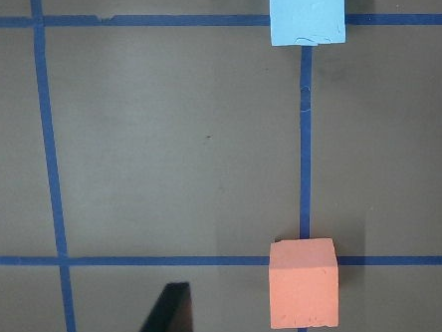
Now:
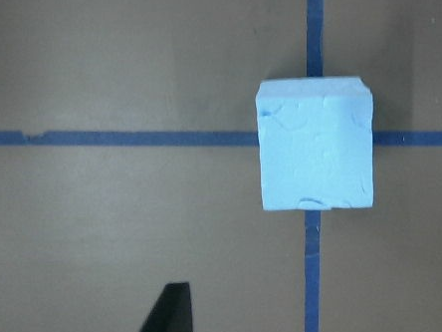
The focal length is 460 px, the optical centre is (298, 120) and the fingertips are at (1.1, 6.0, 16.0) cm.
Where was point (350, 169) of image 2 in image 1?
[330, 16]
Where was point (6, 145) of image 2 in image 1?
[84, 26]
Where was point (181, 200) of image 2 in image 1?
[210, 67]
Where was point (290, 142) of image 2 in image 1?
out of view
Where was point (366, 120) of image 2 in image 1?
out of view
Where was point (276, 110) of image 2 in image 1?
out of view
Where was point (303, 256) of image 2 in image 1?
[298, 111]
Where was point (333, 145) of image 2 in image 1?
out of view
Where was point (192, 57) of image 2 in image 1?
out of view
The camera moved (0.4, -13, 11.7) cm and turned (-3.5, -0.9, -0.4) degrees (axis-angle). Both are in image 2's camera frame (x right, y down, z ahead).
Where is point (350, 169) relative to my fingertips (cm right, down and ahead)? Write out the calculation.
Same point in image 1: (330, 16)
Lens distortion: small
Corrected for the turn = (330, 16) rotated by (3.5, 0.9, 0.4) degrees = (339, -14)
Shift in y = -14 − 169 = -183 px
Pixels from centre = -14 − 120 = -134 px
Depth = (focal length × move down − pixels from centre × move ahead) / shift = (460 × (-13) − (-134) × 11.7) / (-183) = (-5980 − (-1567.8)) / (-183) = -4412.2 / (-183) = 24.1 cm
Right of the camera = (x − centre x) × depth / focal length = (350 − 298) × 24.1 / 460 = 2.7 cm
Down from the camera = (y − centre y) × depth / focal length = (169 − 120) × 24.1 / 460 = 2.6 cm
Offset = (right, down, depth) − fingertips = (2.7, 2.6, 24.1) − (1.1, 6.0, 16.0) = (1.6, -3.4, 8.1) cm
If I closed now, would that point be between the fingertips? no
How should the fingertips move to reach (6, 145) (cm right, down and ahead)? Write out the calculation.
Same point in image 1: (84, 26)
Lens distortion: small
Corrected for the turn = (84, 26) rotated by (3.5, 0.9, 0.4) degrees = (90, -4)
Shift in y = -4 − 145 = -149 px
Pixels from centre = -4 − 120 = -124 px
Depth = (focal length × move down − pixels from centre × move ahead) / shift = (460 × (-13) − (-124) × 11.7) / (-149) = (-5980 − (-1450.8)) / (-149) = -4529.2 / (-149) = 30.4 cm
Right of the camera = (x − centre x) × depth / focal length = (6 − 298) × 30.4 / 460 = -19.3 cm
Down from the camera = (y − centre y) × depth / focal length = (145 − 120) × 30.4 / 460 = 1.7 cm
Offset = (right, down, depth) − fingertips = (-19.3, 1.7, 30.4) − (1.1, 6.0, 16.0) = (-20.4, -4.3, 14.4) cm
If I closed now, would that point be between the fingertips? no
